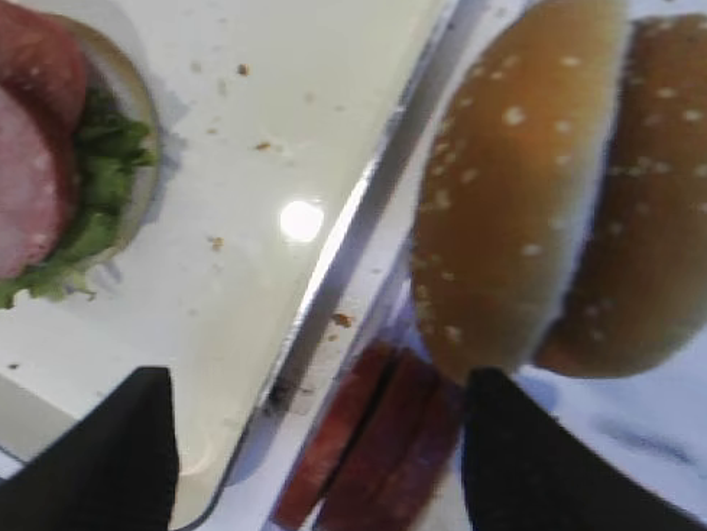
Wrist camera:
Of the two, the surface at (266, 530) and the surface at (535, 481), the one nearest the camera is the surface at (535, 481).
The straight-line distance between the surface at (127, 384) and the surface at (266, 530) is 7.6 inches.
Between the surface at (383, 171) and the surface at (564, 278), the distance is 4.4 inches.
